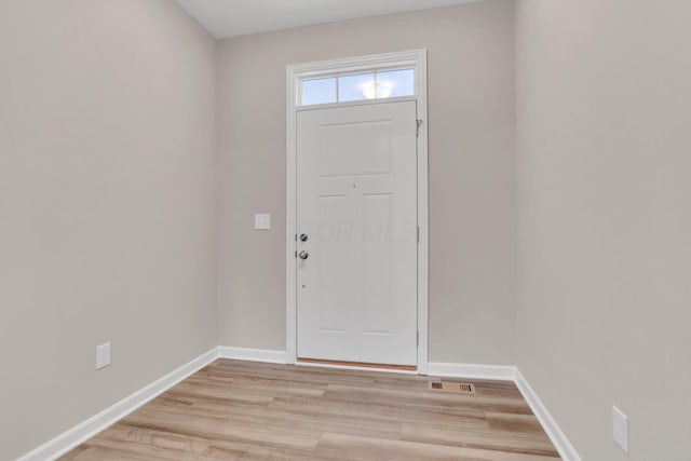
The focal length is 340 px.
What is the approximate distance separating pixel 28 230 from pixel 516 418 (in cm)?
274

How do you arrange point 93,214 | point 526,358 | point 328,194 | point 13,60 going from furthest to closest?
point 328,194 → point 526,358 → point 93,214 → point 13,60

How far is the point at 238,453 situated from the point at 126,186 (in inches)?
65.4

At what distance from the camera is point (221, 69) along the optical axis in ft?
9.97

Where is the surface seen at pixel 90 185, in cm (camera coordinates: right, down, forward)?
(-141, -25, 187)

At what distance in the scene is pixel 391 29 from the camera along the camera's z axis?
8.86ft

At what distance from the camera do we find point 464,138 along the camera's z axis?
2.59 metres

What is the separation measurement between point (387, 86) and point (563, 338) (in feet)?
7.10

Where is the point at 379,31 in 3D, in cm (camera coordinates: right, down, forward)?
(27, -160, 272)

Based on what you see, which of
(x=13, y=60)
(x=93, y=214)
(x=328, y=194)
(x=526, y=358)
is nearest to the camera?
(x=13, y=60)

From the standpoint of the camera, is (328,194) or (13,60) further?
(328,194)

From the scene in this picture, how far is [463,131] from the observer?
8.50ft

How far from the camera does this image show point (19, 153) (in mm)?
1524

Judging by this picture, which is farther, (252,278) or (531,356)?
(252,278)

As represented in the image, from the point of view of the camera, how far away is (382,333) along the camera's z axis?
2693 mm

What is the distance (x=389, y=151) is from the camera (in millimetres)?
2689

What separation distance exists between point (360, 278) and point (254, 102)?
1.78m

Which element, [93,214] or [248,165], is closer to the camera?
[93,214]

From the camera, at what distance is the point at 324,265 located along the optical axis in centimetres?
281

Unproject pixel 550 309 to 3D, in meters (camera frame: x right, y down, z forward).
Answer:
(1.12, 0.43, 1.86)

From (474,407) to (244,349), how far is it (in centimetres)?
189

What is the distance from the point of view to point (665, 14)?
997mm

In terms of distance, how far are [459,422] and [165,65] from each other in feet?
10.0
